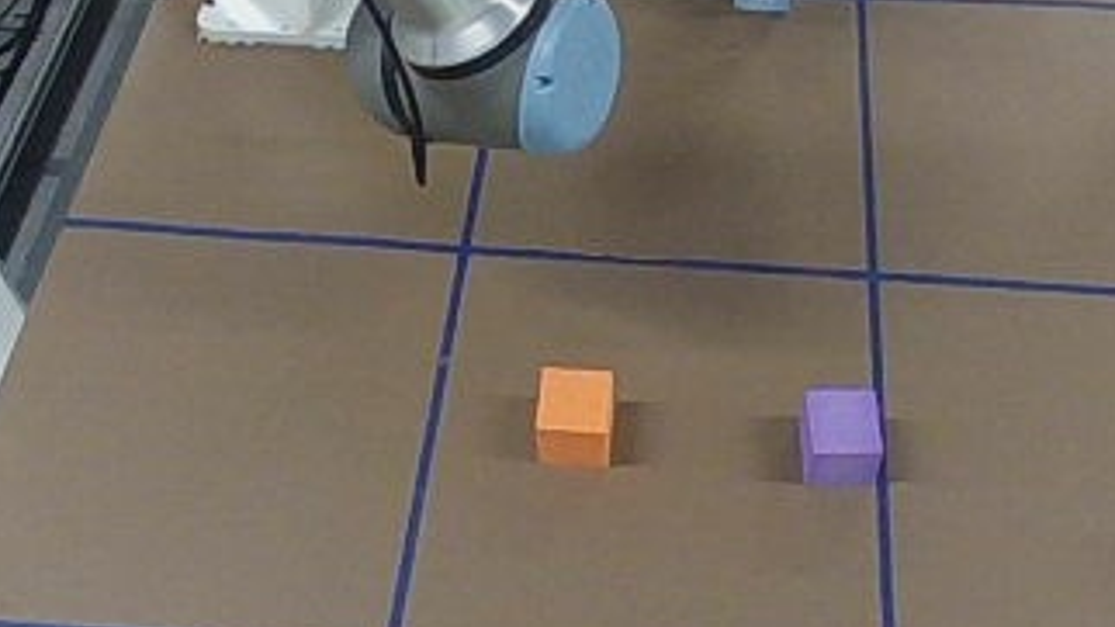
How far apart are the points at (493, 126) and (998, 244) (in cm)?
58.3
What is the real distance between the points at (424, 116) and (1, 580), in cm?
53.5
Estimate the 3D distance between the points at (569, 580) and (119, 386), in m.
0.45
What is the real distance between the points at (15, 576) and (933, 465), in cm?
77.8
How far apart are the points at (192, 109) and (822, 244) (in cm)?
67.6
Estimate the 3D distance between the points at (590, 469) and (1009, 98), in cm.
62.6
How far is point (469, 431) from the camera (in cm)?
113.2
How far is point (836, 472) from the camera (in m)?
1.10
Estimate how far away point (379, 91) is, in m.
0.94
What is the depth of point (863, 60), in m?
1.40
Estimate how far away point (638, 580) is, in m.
1.06
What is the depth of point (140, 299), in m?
1.21
